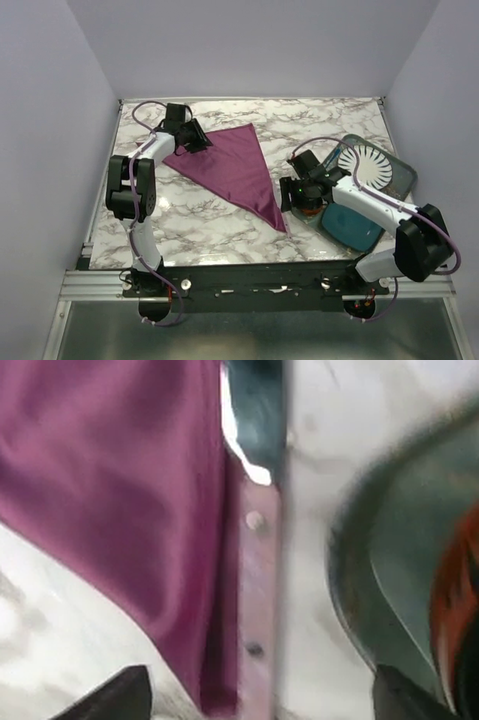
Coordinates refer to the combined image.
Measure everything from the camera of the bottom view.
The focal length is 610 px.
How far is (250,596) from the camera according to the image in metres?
0.205

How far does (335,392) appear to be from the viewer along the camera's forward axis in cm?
17.5

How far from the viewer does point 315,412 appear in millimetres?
179

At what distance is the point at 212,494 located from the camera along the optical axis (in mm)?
194

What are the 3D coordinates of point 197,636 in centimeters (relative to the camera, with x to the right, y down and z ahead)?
(-1.4, 3.3, 20.8)

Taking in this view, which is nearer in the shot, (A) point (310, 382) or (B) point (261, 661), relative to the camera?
(A) point (310, 382)

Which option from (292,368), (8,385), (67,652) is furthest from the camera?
(67,652)

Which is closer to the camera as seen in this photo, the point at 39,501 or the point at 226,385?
the point at 226,385

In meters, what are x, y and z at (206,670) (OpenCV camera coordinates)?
(-0.012, 0.047, 0.217)

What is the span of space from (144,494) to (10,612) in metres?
0.085

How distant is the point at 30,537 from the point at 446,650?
6.04 inches

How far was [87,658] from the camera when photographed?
0.242 m

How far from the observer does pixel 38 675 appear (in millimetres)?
254

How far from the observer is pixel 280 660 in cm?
21.6

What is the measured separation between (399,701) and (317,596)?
3.63 inches

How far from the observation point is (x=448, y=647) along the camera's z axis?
12.8 cm

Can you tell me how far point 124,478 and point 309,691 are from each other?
0.322ft
